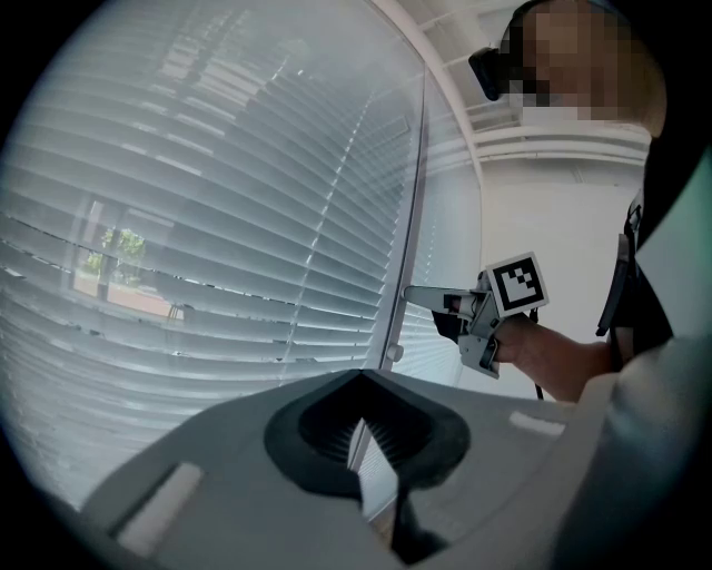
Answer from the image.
### What's the distance from my viewpoint to the spot at pixel <354, 317>?
[A] 45.8 cm
[B] 26.0 cm
[B] 26.0 cm

### Can you tell how much farther the camera is from the spot at pixel <313, 251> than from the spot at pixel <230, 345>?
[A] 1.2 cm
[B] 6.1 cm
[C] 2.1 cm
[D] 3.6 cm
[B] 6.1 cm

### What distance separates the spot at pixel <478, 315> from the camera?
[A] 18.5 cm
[B] 28.5 cm
[C] 7.8 cm
[D] 12.0 cm
[A] 18.5 cm

### What distance separates the spot at pixel <213, 225> from the camera?
[A] 12.4 cm
[B] 22.8 cm
[A] 12.4 cm

### At what distance from the camera does the spot at pixel <285, 234> appear?
[A] 17.7 cm
[B] 38.4 cm
[C] 3.8 cm
[D] 8.2 cm
[A] 17.7 cm

